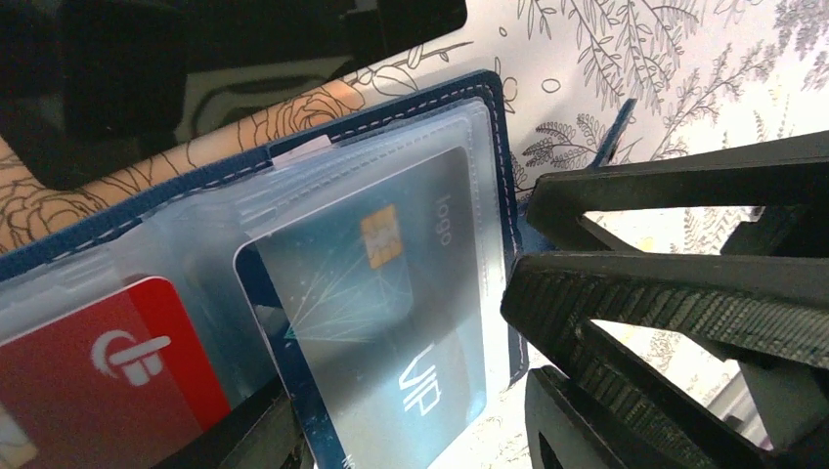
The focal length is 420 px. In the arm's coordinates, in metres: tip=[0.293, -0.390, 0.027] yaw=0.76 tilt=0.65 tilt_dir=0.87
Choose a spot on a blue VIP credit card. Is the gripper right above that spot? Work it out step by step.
Blue VIP credit card: at (361, 277)
Spot straight below the gripper: (396, 360)
Error right in the picture ≈ -0.008 m
Error up in the picture ≈ 0.026 m
Picture right, in the arm's axes = (cos(yaw), sin(yaw)) = (cos(0.76), sin(0.76)) = (0.725, 0.689)
Picture up, in the arm's axes = (-sin(yaw), cos(yaw)) = (-0.689, 0.725)
Move = error right × picture right + error up × picture up = -0.008 × (0.725, 0.689) + 0.026 × (-0.689, 0.725) = (-0.024, 0.013) m
Target = tip + move = (0.293, -0.390) + (-0.024, 0.013) = (0.269, -0.377) m
Length of the move = √((-0.024)² + 0.013²) = 0.027 m
Lined up (within 0.02 m)? 0.027 ≥ 0.02, so no
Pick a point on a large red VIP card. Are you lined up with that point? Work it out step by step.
Large red VIP card: at (110, 390)
Spot straight below the gripper: (396, 360)
Error right in the picture ≈ -0.054 m
Error up in the picture ≈ 0.020 m (measured parallel to the ground, though from here the point appears below the landing spot)
Picture right, in the arm's axes = (cos(yaw), sin(yaw)) = (cos(0.76), sin(0.76)) = (0.725, 0.689)
Picture up, in the arm's axes = (-sin(yaw), cos(yaw)) = (-0.689, 0.725)
Move = error right × picture right + error up × picture up = -0.054 × (0.725, 0.689) + 0.020 × (-0.689, 0.725) = (-0.053, -0.023) m
Target = tip + move = (0.293, -0.390) + (-0.053, -0.023) = (0.240, -0.413) m
Length of the move = √((-0.053)² + (-0.023)²) = 0.058 m
Lined up (within 0.02 m)? 0.058 ≥ 0.02, so no
